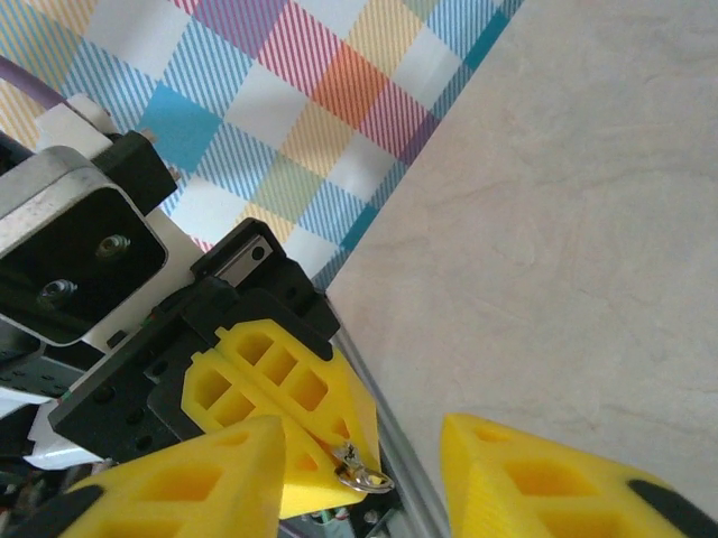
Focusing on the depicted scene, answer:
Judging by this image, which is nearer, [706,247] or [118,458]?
[118,458]

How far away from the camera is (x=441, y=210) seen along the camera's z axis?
56.2cm

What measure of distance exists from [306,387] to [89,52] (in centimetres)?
55.2

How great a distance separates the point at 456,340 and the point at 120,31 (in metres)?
0.520

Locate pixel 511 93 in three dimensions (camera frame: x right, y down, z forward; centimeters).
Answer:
(19.3, -21.8, 53.9)

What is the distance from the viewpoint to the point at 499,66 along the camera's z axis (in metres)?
0.574

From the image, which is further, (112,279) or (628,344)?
(628,344)

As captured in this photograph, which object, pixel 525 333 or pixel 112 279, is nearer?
pixel 112 279

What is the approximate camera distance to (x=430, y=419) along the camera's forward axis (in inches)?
17.84

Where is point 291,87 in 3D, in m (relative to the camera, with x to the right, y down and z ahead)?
(-0.086, -0.251, 0.604)

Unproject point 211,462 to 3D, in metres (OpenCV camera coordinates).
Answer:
(-0.023, 0.031, 0.071)

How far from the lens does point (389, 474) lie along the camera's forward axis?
1.534 feet

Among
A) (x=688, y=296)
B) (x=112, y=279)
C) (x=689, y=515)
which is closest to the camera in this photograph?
(x=689, y=515)

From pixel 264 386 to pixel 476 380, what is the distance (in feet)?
1.089

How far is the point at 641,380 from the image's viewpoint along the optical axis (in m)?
0.318

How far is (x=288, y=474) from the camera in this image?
0.401ft

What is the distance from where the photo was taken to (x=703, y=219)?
0.325 m

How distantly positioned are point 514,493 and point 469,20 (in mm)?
718

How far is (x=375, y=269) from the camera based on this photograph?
625 mm

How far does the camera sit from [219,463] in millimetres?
71

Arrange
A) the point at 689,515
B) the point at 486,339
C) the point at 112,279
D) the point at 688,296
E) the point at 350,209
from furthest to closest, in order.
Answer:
1. the point at 350,209
2. the point at 486,339
3. the point at 688,296
4. the point at 112,279
5. the point at 689,515

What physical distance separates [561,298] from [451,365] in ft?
0.429

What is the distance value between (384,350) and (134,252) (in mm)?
441
